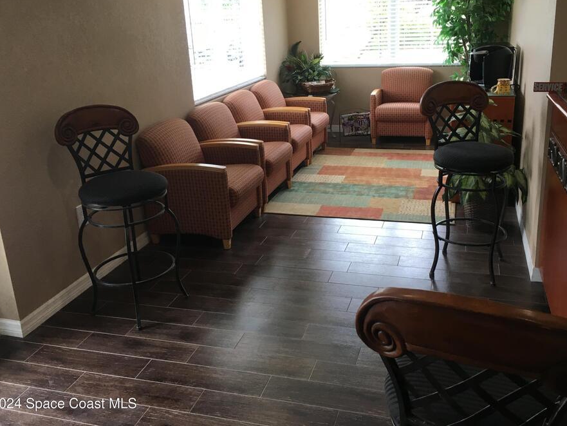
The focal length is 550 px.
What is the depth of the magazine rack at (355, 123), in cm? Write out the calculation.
Opposite edges: (340, 124), (370, 124)
Physical size ≈ 36.8 cm
Size in the image = 370 − 340 = 30 px
Distance from the camera = focal length × physical size / size in the image = 550 × 36.8 / 30 = 674.7 cm
